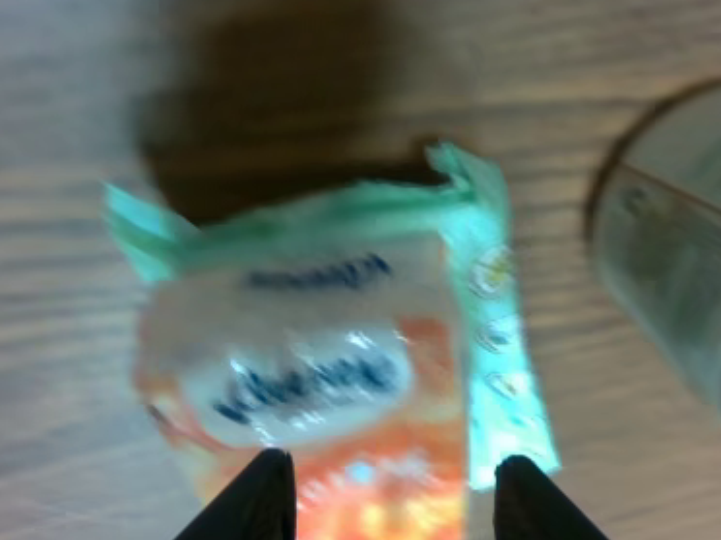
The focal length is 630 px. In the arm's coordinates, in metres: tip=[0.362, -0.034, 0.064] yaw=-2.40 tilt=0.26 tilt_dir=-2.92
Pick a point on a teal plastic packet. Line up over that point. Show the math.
Teal plastic packet: pixel (365, 215)
Going straight down, the gripper lands at: (370, 373)
Gap right in the picture ≈ 0.003 m
Gap up in the picture ≈ 0.020 m
Picture right, in the arm's axes = (cos(yaw), sin(yaw)) = (cos(-2.40), sin(-2.40)) = (-0.737, -0.675)
Picture up, in the arm's axes = (-sin(yaw), cos(yaw)) = (0.675, -0.737)
Move = gap right × picture right + gap up × picture up = 0.003 × (-0.737, -0.675) + 0.020 × (0.675, -0.737) = (0.011, -0.017) m
Target = tip + move = (0.362, -0.034) + (0.011, -0.017) = (0.373, -0.051) m
Distance to move = √(0.011² + (-0.017)²) = 0.02025 m
Lined up before the move (within 0.02 m)? 0.02025 ≥ 0.02, so no
